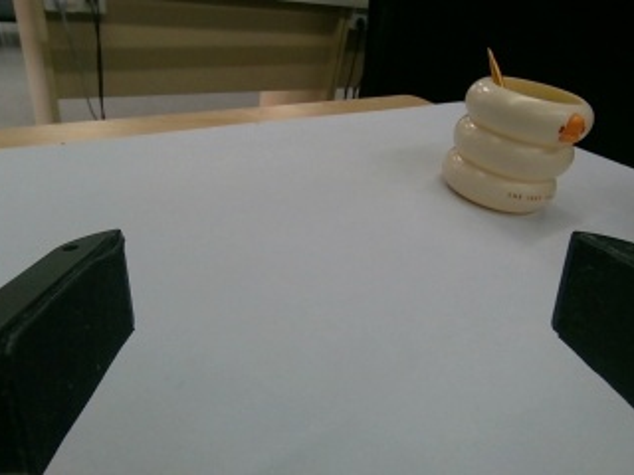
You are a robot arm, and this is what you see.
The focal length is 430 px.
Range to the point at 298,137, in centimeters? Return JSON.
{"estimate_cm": 46.4}

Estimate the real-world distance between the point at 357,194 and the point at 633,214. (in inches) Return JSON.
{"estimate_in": 11.3}

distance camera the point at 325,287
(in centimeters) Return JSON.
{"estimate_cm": 26.4}

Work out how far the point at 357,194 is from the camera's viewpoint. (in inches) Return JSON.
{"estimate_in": 14.8}

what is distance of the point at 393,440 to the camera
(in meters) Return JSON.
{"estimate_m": 0.188}

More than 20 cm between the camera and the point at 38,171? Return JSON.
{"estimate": true}

